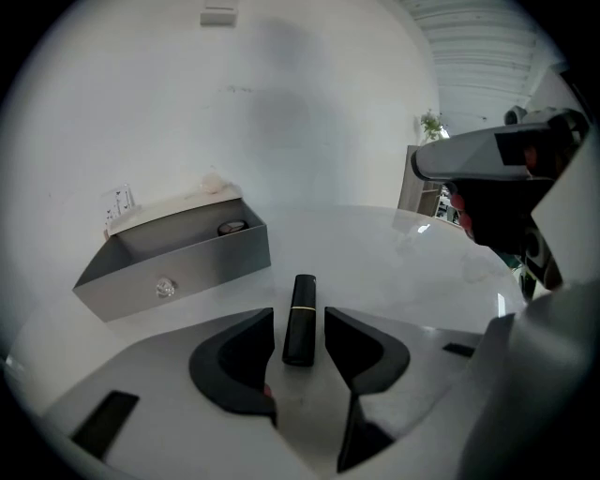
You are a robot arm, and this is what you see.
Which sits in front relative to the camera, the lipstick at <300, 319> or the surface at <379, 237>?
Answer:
I'd say the lipstick at <300, 319>.
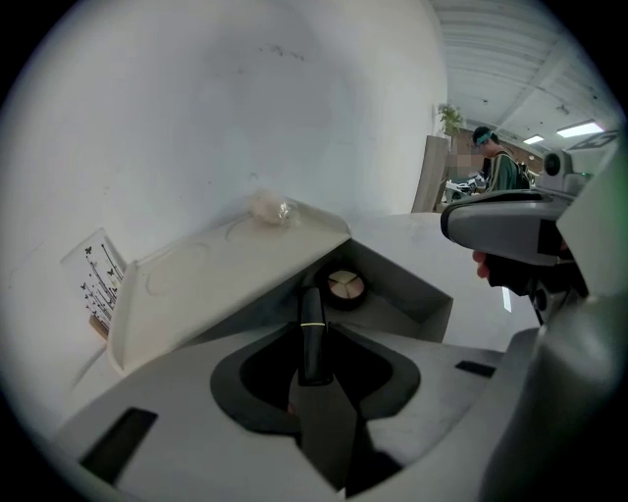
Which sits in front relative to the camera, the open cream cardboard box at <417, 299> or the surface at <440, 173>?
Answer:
I'd say the open cream cardboard box at <417, 299>.
